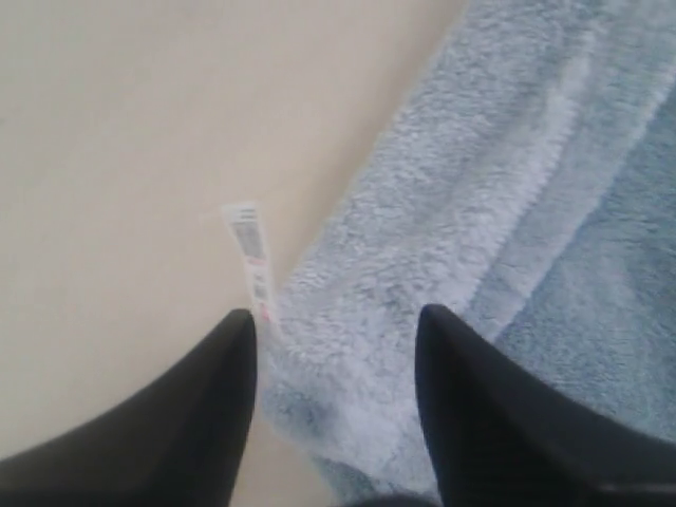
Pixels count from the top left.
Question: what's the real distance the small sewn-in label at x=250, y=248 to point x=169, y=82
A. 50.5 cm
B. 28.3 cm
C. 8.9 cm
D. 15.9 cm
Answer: C

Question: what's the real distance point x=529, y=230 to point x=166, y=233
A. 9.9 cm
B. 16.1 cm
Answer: B

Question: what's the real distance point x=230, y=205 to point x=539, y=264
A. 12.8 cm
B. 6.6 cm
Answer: A

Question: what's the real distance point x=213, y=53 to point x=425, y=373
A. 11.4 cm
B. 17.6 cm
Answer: B

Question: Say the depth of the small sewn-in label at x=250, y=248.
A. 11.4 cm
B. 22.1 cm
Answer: B

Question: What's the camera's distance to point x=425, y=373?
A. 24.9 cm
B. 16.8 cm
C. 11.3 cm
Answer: C

